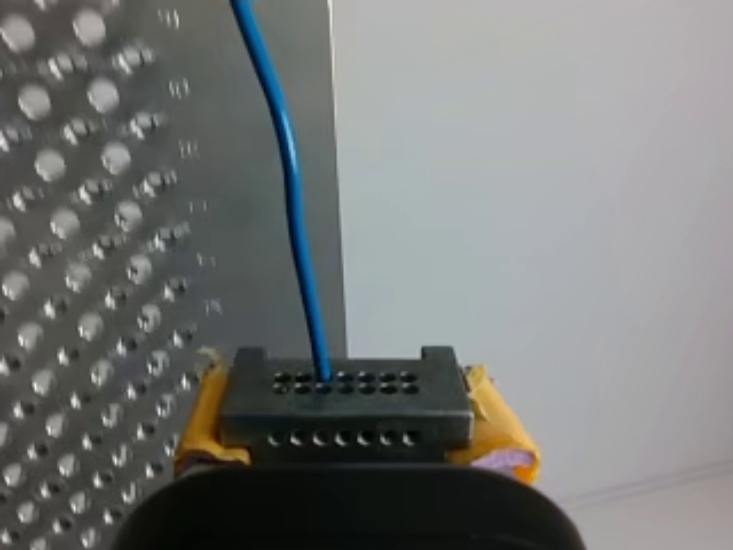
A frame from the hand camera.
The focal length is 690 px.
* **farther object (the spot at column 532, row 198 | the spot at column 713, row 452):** spot at column 713, row 452
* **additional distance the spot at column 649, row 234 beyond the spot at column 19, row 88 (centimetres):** 87.2
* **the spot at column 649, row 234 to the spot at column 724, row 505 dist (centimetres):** 62.1
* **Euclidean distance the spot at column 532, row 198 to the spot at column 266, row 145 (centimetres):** 71.9
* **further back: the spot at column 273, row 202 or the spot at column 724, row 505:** spot at column 724, row 505
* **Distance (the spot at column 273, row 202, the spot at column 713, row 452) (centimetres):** 141.5
